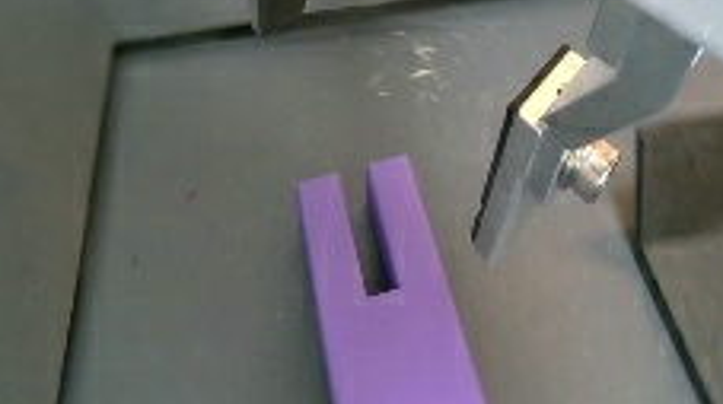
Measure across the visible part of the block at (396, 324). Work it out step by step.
Real size ≈ 5.0 cm
Edges: (323, 344), (453, 309)
Size in the image = sqrt((453 - 323)^2 + (344 - 309)^2) = 135 px
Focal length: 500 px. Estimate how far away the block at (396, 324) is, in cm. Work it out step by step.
Depth = focal length * real size / size in the image = 500 * 5.0 / 135 = 18.5 cm
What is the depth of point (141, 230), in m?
0.24
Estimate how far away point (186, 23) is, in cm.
29.2
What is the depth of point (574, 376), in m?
0.20
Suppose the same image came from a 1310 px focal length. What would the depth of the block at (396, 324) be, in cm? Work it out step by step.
Depth = focal length * real size / size in the image = 1310 * 5.0 / 135 = 48.5 cm
